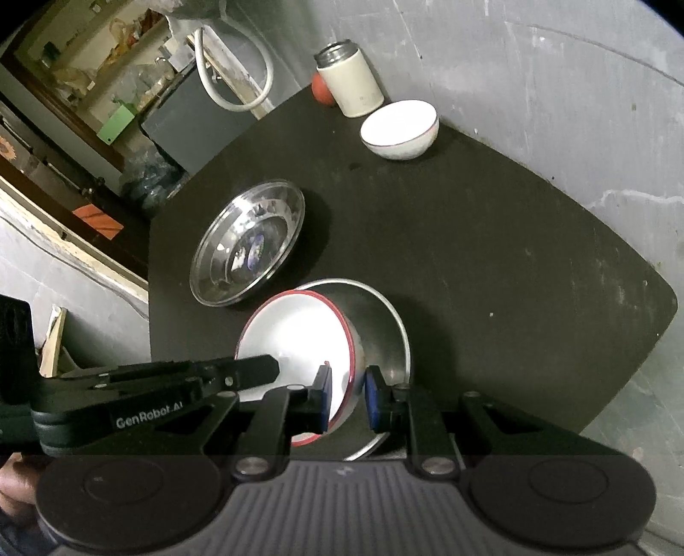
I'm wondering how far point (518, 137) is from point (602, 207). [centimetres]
9.9 centimeters.
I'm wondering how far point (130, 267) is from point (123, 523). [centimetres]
120.6 centimeters.
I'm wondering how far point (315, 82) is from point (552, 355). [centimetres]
48.8 centimeters.
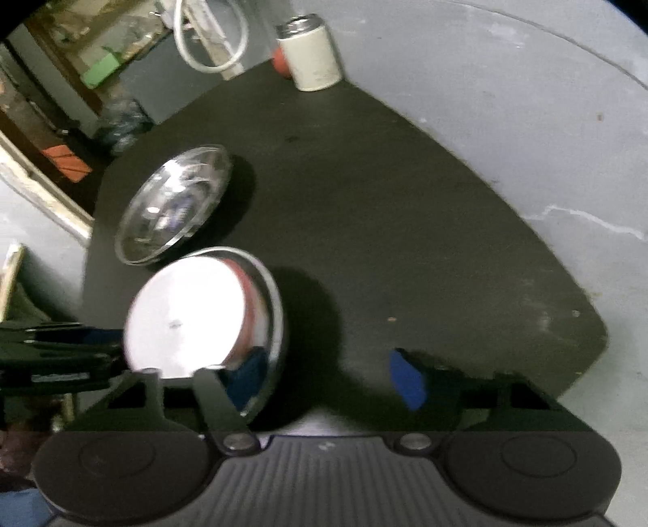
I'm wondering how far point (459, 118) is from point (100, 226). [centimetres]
52.8 centimeters.
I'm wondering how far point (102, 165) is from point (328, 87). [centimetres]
153.5 centimeters.
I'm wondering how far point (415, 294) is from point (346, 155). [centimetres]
16.2 centimeters.
